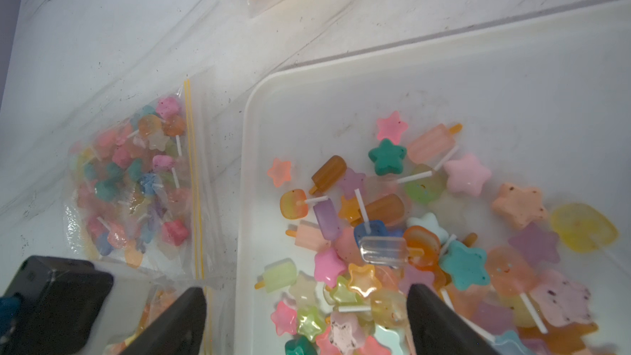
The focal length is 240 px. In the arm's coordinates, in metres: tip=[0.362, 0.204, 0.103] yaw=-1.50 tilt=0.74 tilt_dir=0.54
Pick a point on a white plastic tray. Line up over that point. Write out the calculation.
White plastic tray: at (544, 84)
Spot straight below the gripper: (345, 263)
Gap right in the image ≈ 0.120 m
Gap up in the image ≈ 0.102 m
Image right, in the arm's axes = (cos(yaw), sin(yaw)) = (cos(-1.50), sin(-1.50)) = (0.071, -0.997)
Image up, in the arm's axes = (-sin(yaw), cos(yaw)) = (0.997, 0.071)
Move = gap right · image right + gap up · image up = 0.120 · (0.071, -0.997) + 0.102 · (0.997, 0.071) = (0.110, -0.112) m
New position = tip + move = (0.362, 0.204) + (0.110, -0.112) = (0.472, 0.092) m
Distance to move = √(0.110² + (-0.112)²) = 0.157 m
Already lined up (within 0.02 m)? 0.157 ≥ 0.02, so no
